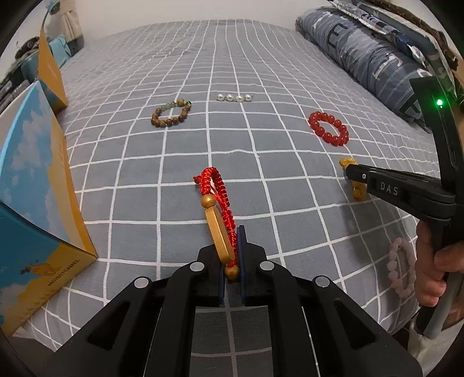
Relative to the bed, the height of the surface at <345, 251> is 0.0 in.
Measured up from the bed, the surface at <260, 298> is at 2.5 in.
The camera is 5.4 in above the bed.
